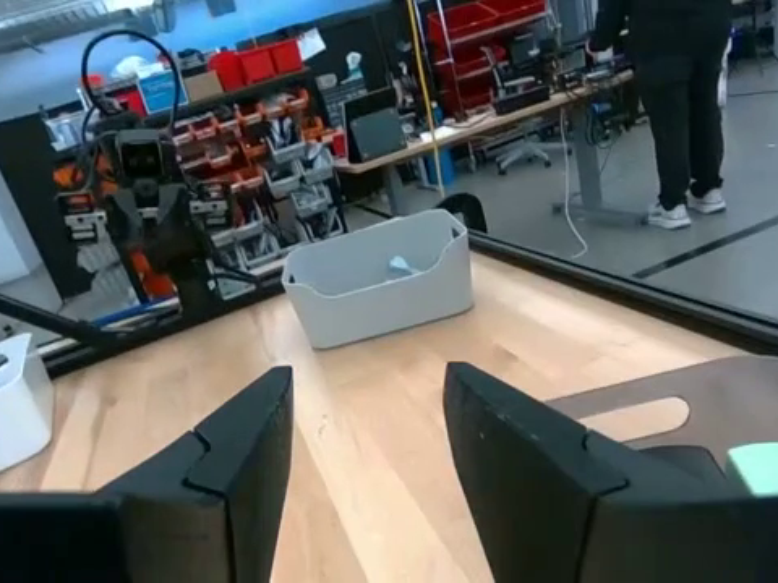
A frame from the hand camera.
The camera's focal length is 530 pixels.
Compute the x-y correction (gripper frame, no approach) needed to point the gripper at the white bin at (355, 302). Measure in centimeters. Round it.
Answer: It's 3cm right and 13cm down.
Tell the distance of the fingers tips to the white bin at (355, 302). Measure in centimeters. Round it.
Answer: My estimate: 42cm.
